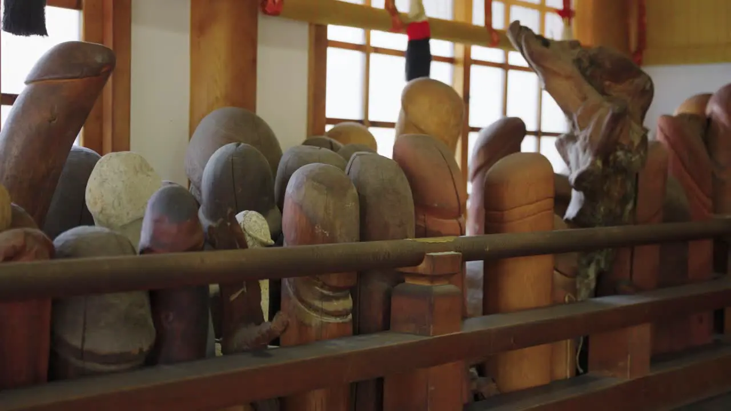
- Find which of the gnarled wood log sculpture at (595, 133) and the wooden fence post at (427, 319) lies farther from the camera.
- The gnarled wood log sculpture
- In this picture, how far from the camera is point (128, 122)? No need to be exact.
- 4.4 meters
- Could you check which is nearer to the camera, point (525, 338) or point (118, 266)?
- Point (118, 266)
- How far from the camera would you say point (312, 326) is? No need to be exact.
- 3.0 meters
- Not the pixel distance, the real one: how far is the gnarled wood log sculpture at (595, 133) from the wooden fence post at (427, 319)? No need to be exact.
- 0.9 meters
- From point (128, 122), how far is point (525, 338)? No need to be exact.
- 1.8 meters
